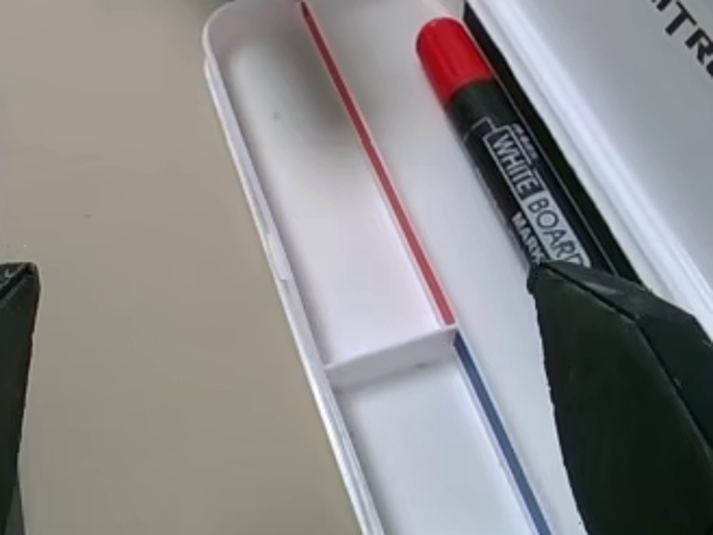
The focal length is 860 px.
lens-to-spot at (265,343) distance (mm)	238
estimated 3D distance, the spot at (20,245) to the spot at (265,343) (mm)	86
the spot at (620,338)/the spot at (20,245) farther from lens	spot at (20,245)
the spot at (675,468) compared to the spot at (252,336), nearer	spot at (675,468)
d(the spot at (564,29), the spot at (620,338)) (mm)	161
distance from the spot at (675,468) to the spot at (287,518) (mm)	138
camera range to the spot at (564,29) (mm)	244
the spot at (287,518) observed depth (mm)	214
